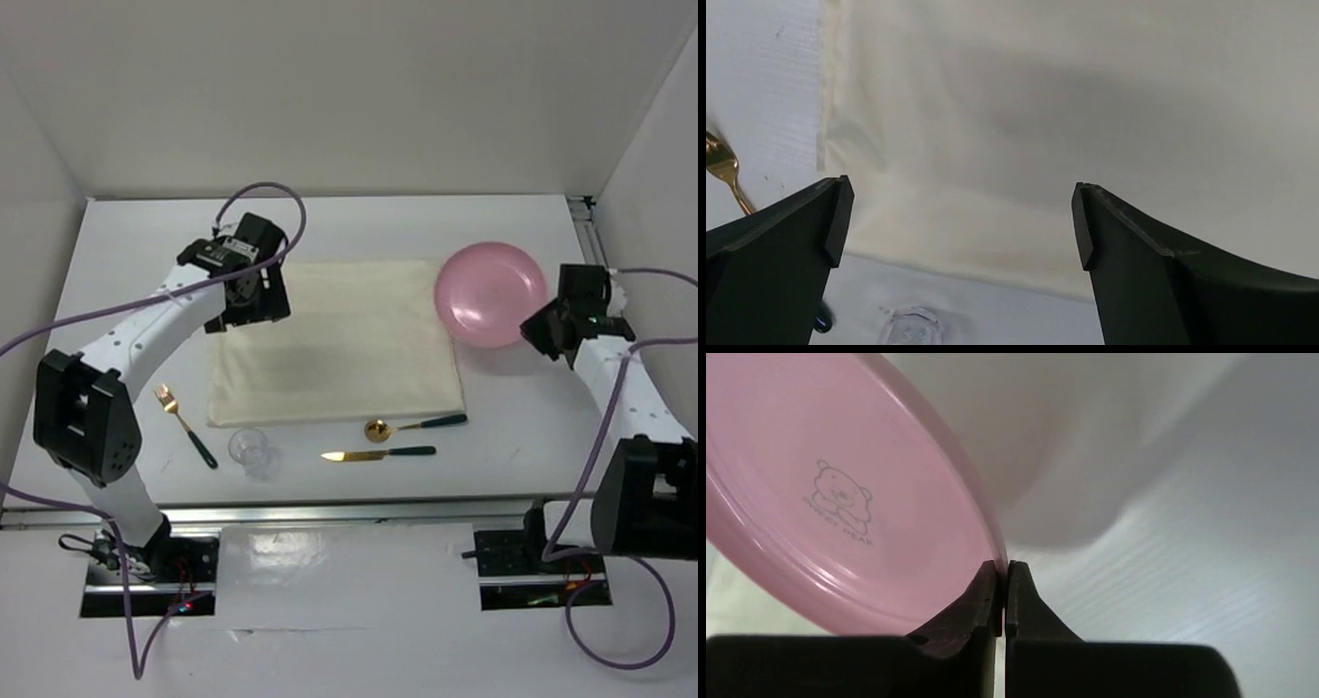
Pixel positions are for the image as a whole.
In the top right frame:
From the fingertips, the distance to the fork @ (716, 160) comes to 22 centimeters.
